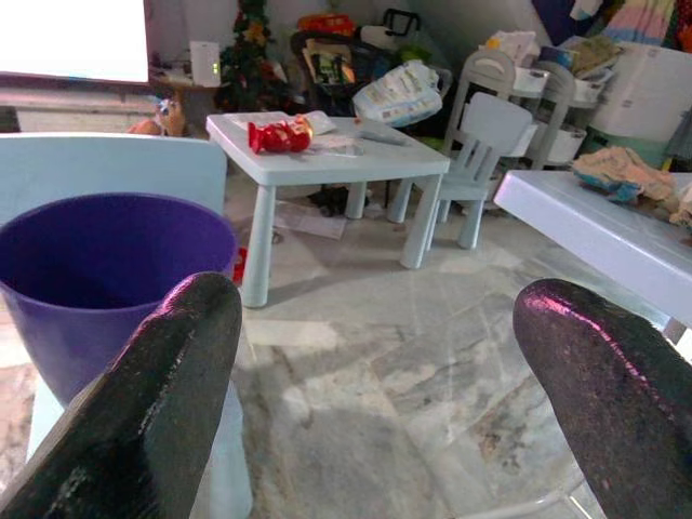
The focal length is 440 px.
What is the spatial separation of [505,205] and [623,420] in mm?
530

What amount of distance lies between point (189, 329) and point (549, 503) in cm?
100.4

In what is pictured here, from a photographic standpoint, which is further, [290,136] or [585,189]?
[290,136]

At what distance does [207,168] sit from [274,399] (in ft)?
1.958

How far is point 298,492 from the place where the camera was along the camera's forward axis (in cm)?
89.9

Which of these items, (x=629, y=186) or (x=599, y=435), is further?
(x=629, y=186)

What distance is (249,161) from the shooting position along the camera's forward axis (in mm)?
1186

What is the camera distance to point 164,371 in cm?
6.4

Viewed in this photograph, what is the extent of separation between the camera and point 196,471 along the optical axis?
0.249ft

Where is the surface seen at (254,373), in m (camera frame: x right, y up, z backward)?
(-0.244, -0.301, -1.137)

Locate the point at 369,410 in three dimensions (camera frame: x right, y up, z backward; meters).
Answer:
(0.052, -0.384, -1.102)

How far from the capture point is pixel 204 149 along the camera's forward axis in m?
0.764

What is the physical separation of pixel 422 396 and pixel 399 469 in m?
0.230

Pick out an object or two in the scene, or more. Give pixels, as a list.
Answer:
- bin (97, 269)

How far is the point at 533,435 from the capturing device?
1.120 m

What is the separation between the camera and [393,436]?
1.050 metres

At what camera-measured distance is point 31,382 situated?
1.003m

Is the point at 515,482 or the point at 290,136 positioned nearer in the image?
the point at 515,482
